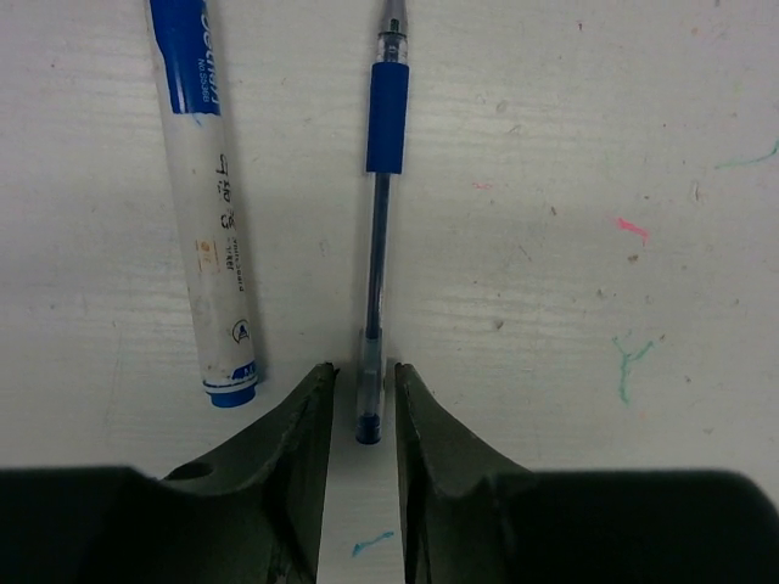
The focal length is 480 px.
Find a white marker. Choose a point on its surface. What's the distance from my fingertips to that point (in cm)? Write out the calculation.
Where the fingertips would meet: pixel (370, 374), depth ≈ 14.8 cm
White marker: pixel (183, 45), depth ≈ 11.5 cm
Ahead = object depth - fingertip depth = 11.5 - 14.8 = -3.3 cm
Right of the fingertips ≈ -4.4 cm
Down from the fingertips ≈ -8.6 cm
Total distance = sqrt(ahead^2 + right^2 + down^2) = sqrt((-3.3)^2 + (-4.4)^2 + (-8.6)^2) = 10.2 cm
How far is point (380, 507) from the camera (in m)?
0.163
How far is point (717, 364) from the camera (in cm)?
17.0
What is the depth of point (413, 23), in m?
0.133
